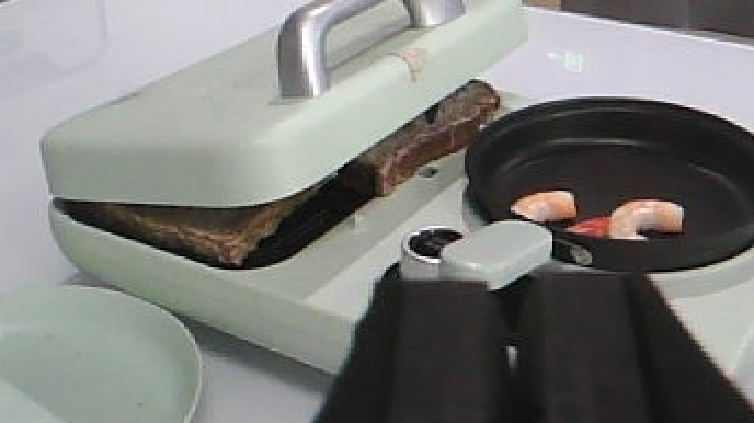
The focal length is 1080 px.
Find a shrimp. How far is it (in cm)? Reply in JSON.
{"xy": [647, 213], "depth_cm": 53.3}
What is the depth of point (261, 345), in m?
0.49
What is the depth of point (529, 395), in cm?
9.4
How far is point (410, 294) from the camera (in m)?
0.11
